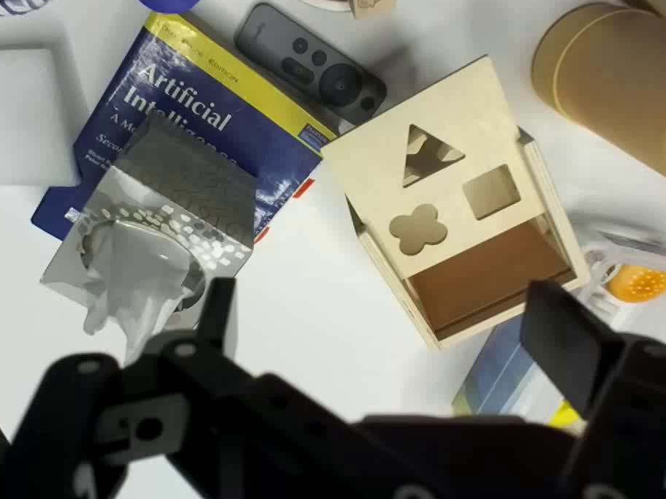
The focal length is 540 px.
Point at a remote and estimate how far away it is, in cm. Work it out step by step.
Location: (310, 65)
Endpoints: (295, 86), (326, 42)
Apparent size = √((326 - 295)² + (86 - 42)²) = 54 px
Real size ≈ 4.5 cm
Distance from the camera = focal length × real size / apparent size = 540 × 4.5 / 54 = 45.0 cm
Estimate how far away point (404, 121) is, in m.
0.373
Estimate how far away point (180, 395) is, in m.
0.110
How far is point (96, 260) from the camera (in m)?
0.356
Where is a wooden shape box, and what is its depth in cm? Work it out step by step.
Location: (449, 170)
Endpoints: (369, 254), (542, 164)
Apparent size = √((542 - 369)² + (254 - 164)²) = 195 px
Real size ≈ 13.7 cm
Distance from the camera = focal length × real size / apparent size = 540 × 13.7 / 195 = 37.9 cm
